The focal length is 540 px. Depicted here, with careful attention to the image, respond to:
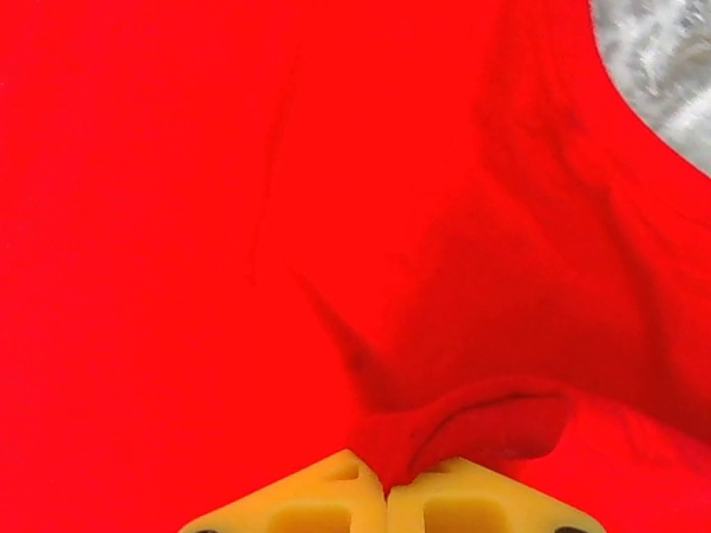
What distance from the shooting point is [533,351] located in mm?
224

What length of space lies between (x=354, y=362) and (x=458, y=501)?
0.170 meters

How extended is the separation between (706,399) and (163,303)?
0.787 feet

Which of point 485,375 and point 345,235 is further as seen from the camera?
point 345,235

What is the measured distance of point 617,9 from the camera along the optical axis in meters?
0.225

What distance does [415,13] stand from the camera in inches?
9.55

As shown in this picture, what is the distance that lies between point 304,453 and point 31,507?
14.8cm

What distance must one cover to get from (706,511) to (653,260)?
0.306 feet

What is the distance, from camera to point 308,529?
0.074 m

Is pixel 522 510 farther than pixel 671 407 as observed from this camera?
No

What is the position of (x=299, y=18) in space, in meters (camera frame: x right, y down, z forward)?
(-0.027, -0.118, 0.258)

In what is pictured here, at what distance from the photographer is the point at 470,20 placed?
0.236 m

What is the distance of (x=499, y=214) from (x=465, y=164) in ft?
0.085

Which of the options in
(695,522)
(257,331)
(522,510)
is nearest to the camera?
(522,510)

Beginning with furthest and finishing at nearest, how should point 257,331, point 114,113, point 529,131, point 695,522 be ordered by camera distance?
point 114,113
point 257,331
point 529,131
point 695,522

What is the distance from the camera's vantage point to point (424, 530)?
0.216 feet

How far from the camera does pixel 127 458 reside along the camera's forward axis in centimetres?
26.8

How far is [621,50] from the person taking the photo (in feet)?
0.734

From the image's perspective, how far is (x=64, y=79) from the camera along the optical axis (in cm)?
29.0

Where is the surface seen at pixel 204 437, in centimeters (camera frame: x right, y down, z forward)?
(-7.1, 8.1, 25.9)

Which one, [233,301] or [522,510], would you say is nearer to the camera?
[522,510]

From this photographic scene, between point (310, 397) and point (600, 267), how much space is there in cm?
13.7

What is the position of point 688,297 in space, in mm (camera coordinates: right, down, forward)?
(128, 12, 202)
